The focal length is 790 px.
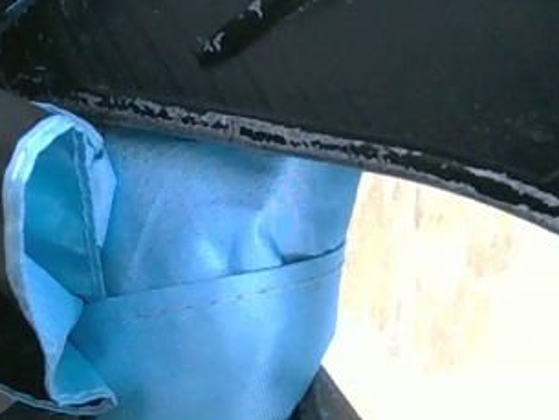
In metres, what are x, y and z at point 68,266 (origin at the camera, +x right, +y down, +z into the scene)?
(-0.028, 0.007, 0.102)

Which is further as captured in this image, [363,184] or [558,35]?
[363,184]

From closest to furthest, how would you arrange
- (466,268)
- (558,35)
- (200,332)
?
1. (558,35)
2. (200,332)
3. (466,268)

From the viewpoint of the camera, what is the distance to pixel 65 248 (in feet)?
0.330

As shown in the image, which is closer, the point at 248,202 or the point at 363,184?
the point at 248,202

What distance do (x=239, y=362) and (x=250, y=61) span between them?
0.132 feet

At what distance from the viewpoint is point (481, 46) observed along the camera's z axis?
8.5 centimetres

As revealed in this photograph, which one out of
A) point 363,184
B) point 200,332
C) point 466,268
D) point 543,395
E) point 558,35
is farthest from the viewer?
point 543,395

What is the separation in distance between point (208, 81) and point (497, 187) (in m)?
0.038

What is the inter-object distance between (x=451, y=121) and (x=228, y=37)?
0.095ft

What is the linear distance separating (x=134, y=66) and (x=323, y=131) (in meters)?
0.027

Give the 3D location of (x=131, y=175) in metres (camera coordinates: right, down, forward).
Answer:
(-0.020, -0.005, 0.105)

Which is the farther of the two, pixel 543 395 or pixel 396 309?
pixel 543 395

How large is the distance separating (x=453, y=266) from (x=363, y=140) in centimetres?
18.0

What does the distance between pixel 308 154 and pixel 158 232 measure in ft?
0.081

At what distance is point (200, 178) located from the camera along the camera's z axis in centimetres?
10.6

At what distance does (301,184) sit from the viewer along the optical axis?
0.112m

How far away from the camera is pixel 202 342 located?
106 mm

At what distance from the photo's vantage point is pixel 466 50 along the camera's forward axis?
8.6cm

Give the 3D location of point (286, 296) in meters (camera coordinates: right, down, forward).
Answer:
(0.001, 0.012, 0.111)

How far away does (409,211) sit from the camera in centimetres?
24.3

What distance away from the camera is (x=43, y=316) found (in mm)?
94

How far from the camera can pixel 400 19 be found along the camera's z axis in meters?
0.089
